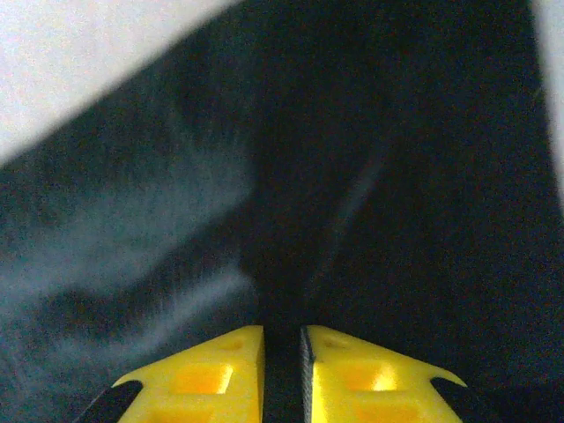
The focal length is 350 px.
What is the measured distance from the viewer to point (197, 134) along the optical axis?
0.267 ft

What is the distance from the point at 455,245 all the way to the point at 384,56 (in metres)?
0.045

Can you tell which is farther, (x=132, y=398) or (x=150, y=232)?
(x=150, y=232)

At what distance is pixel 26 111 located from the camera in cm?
8.5

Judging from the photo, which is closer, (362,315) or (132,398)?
(132,398)

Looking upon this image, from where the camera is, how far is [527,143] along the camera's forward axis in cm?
7.0

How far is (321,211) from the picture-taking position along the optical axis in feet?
0.270

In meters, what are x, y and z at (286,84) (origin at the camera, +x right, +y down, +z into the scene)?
(0.002, -0.028, 0.074)

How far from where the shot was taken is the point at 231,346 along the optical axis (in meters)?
0.077

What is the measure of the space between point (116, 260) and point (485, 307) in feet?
0.317

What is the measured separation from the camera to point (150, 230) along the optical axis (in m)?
0.092

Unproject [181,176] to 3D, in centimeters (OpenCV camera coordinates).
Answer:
(-2.4, -0.9, 8.6)

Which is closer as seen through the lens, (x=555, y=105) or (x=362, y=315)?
(x=555, y=105)

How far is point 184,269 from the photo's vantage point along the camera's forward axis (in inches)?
3.65

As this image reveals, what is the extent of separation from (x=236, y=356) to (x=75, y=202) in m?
0.060

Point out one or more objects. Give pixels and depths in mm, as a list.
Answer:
- black t-shirt [352, 176]: 79 mm

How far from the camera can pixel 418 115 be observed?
7.2 cm

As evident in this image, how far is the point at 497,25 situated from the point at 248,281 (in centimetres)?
7.6
